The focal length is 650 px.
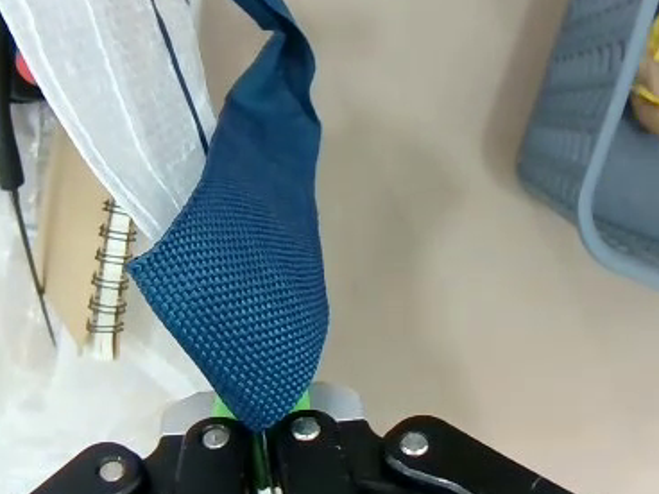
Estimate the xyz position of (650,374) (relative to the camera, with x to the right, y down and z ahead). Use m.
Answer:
(0.186, 0.077, 0.345)

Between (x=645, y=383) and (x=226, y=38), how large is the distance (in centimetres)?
30.8

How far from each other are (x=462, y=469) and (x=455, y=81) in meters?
0.262

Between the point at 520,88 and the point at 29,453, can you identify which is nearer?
the point at 520,88

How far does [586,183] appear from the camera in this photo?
20.1cm

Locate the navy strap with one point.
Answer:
[249, 281]

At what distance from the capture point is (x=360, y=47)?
329mm

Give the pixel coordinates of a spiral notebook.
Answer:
[81, 247]

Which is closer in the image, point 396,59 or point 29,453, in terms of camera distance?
point 396,59

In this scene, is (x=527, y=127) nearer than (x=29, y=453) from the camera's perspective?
Yes

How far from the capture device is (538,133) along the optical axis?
293 millimetres

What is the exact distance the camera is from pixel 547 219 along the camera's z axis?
335mm

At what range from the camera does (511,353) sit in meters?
0.353

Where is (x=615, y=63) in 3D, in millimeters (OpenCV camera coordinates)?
(97, -61, 200)

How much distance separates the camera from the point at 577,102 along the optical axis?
23.5cm

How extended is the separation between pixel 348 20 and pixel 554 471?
0.942 ft

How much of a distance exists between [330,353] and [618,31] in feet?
0.766

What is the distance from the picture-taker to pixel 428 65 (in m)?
0.327

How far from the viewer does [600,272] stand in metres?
0.337
